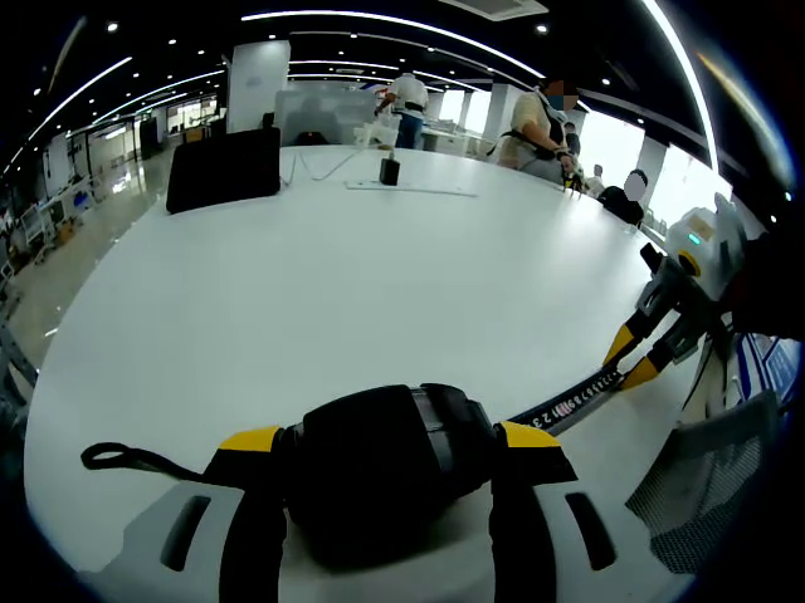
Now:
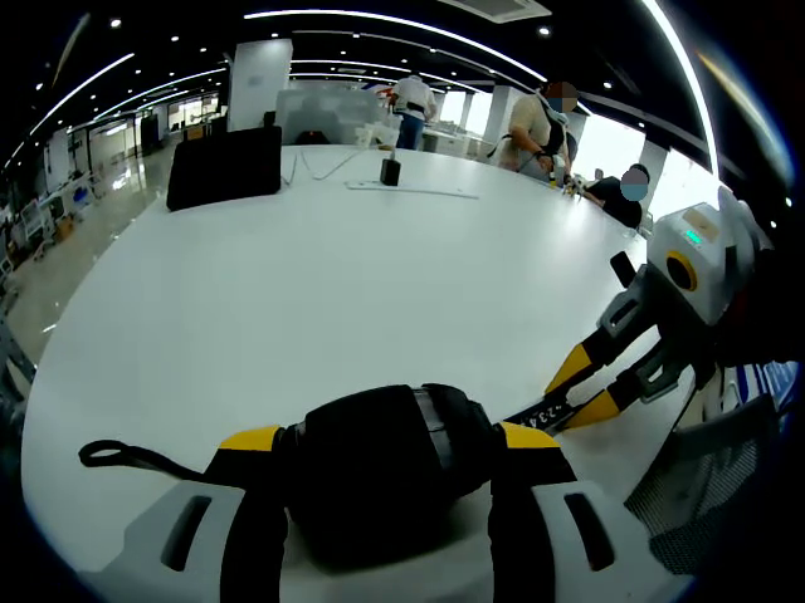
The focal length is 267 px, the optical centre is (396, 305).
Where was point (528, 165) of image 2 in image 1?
[533, 162]
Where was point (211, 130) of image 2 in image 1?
[211, 132]
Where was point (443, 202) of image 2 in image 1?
[443, 201]
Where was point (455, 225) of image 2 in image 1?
[455, 224]
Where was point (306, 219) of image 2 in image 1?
[305, 219]
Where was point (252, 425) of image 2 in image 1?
[252, 425]
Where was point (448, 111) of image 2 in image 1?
[447, 110]
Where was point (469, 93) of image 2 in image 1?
[468, 92]
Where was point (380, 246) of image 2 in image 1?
[380, 246]
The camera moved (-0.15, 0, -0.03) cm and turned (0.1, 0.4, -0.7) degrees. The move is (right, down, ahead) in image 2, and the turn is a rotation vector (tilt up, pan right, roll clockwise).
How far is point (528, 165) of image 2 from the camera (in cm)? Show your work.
Same point in image 1: (533, 162)
Lens distortion: too large to triangulate
Depth ≈ 130.1 cm
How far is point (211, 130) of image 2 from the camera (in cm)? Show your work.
Same point in image 1: (211, 132)
Lens distortion: too large to triangulate
Depth ≈ 355.9 cm
